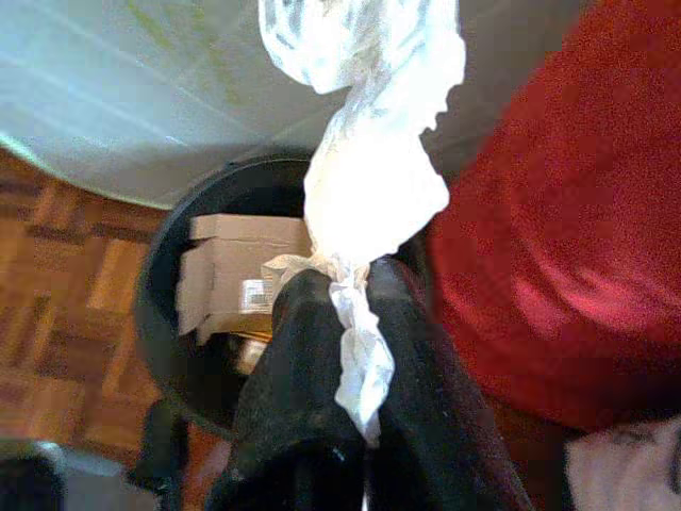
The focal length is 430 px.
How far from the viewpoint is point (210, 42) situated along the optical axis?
34.4 cm

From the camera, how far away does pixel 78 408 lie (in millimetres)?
714

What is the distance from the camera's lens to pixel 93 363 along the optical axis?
73.7 cm

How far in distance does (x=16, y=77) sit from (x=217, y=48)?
0.260 m

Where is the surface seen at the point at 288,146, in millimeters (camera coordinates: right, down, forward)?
(-54, -117, 478)

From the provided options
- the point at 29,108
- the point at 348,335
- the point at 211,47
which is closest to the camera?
the point at 348,335

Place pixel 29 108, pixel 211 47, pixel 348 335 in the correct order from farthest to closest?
pixel 29 108
pixel 211 47
pixel 348 335

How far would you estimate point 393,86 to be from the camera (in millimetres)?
73

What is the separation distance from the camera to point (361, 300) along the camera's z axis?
70 millimetres

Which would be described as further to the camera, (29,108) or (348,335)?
(29,108)

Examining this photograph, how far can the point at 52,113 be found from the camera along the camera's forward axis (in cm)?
51.2

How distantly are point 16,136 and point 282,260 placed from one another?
706 mm

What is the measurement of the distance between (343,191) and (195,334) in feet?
1.588

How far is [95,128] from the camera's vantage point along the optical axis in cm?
52.9

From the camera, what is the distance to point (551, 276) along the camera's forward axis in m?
0.278

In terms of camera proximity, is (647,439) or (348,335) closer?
(348,335)

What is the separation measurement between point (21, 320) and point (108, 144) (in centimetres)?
43.6

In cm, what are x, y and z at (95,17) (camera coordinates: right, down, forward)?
(-19.4, -18.7, 34.1)

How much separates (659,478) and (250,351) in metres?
0.402

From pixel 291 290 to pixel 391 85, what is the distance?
4.0 cm

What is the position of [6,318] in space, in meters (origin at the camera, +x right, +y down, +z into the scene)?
(-0.605, 0.125, 0.779)

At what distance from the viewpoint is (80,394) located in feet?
2.368
